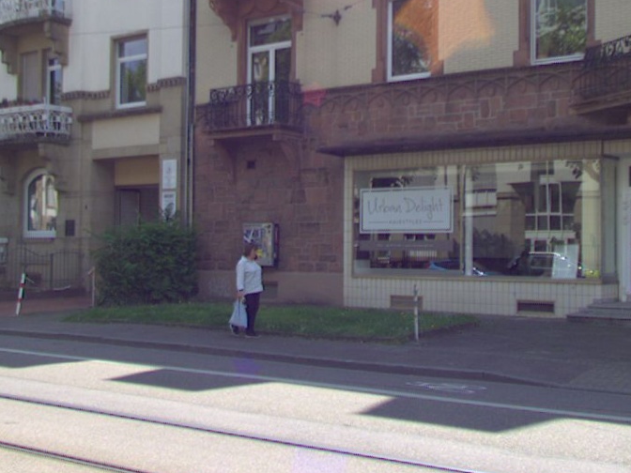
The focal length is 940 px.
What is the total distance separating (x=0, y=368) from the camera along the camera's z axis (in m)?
11.8

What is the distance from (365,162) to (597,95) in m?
5.41

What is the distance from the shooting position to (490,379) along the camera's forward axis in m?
12.3

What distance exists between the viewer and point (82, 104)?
26909 mm

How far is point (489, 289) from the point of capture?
1974 centimetres

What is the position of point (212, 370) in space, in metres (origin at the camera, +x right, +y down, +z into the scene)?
(-1.35, 1.70, 12.23)

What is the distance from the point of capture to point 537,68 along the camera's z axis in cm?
1922

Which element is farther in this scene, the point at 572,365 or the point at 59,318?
the point at 59,318

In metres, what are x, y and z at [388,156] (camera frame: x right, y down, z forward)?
(1.61, -1.76, 21.16)

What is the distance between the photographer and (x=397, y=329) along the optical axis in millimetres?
15502

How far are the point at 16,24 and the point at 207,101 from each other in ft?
23.3

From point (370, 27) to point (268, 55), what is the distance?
3.17 m

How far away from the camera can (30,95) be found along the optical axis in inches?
1120

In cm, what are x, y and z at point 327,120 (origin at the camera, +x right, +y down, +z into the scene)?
(26, -269, 2222)

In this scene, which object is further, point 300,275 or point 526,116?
point 300,275

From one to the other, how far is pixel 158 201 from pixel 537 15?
1373 centimetres

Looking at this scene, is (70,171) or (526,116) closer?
(526,116)

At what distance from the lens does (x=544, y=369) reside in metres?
12.8

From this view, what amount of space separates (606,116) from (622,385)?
7.94m

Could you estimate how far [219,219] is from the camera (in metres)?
24.0

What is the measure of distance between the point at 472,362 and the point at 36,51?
1963 cm

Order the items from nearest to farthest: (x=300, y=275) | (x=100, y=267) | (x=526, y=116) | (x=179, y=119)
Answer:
1. (x=526, y=116)
2. (x=300, y=275)
3. (x=179, y=119)
4. (x=100, y=267)

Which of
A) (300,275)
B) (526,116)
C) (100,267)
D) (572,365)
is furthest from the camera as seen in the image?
(100,267)
